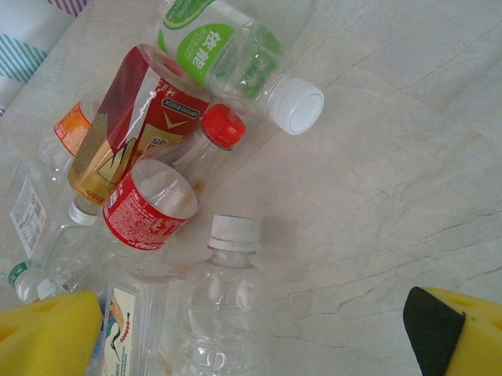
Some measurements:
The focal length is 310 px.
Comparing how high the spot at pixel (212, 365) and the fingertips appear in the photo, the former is lower.
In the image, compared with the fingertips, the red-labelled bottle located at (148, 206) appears higher.
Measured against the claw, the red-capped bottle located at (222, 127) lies left.
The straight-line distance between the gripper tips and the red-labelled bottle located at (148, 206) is 6 inches.
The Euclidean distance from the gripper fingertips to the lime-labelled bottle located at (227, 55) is 6 inches.
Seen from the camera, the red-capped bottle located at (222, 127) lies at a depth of 8 inches.
